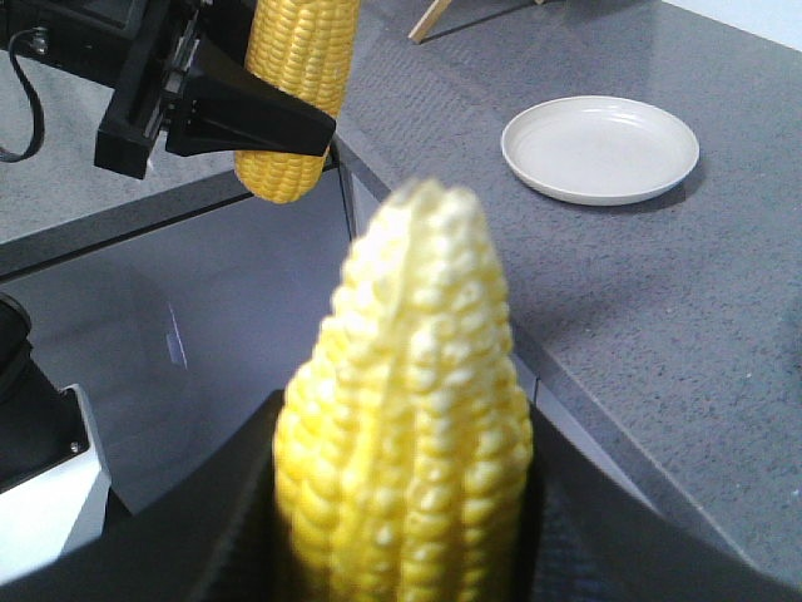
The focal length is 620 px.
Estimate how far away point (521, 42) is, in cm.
96.3
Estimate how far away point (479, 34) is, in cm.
99.3
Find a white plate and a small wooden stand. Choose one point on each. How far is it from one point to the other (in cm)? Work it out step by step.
White plate: pixel (583, 149), depth: about 71.1 cm
Small wooden stand: pixel (427, 21), depth: about 92.6 cm
Offset in the image plane: about 29.1 cm
Depth offset = 92.6 - 71.1 = 21.5 cm
Straight-line distance = sqrt(offset in the image plane^2 + depth offset^2) = sqrt(29.1^2 + 21.5^2) = 36.2 cm
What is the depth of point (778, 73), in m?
0.82
